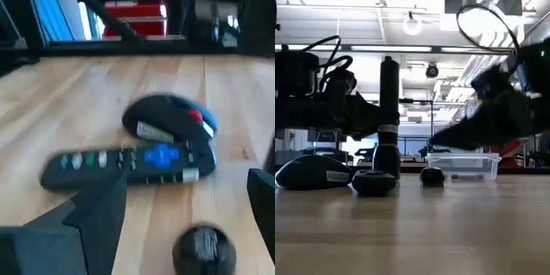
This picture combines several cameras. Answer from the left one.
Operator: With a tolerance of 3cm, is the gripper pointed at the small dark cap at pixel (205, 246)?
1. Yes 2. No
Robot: 2
